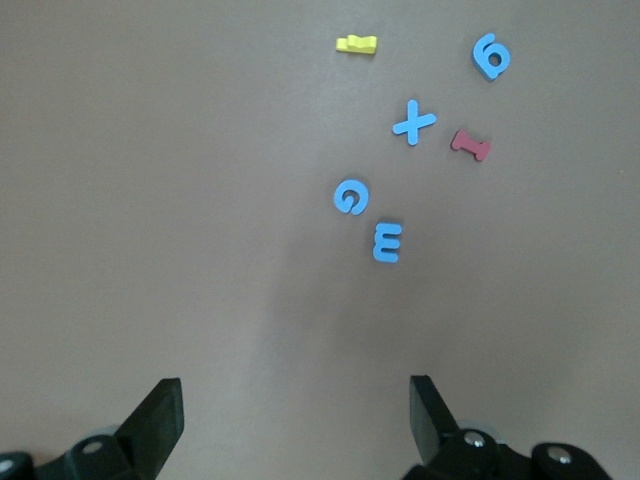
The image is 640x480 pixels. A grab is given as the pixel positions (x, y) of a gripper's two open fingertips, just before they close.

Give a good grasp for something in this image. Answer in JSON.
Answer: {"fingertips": [[354, 65], [357, 25]]}

